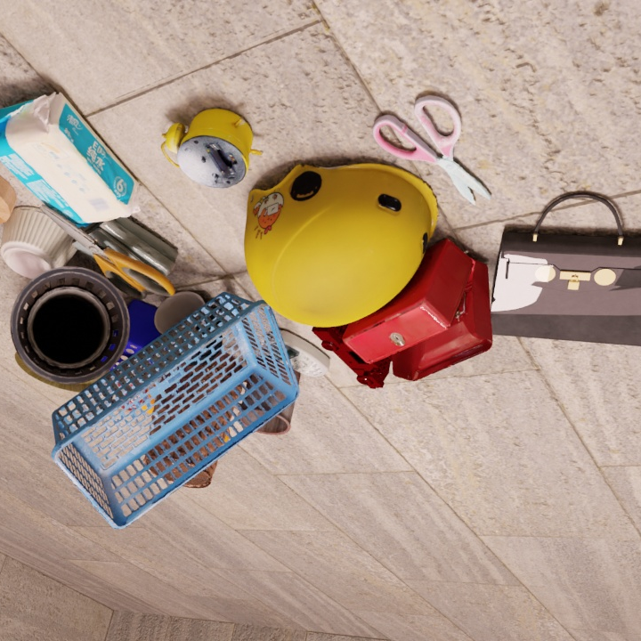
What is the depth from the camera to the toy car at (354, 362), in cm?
119.8
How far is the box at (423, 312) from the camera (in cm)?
104.0
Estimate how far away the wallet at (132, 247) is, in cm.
116.6
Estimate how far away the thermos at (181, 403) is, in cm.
155.8
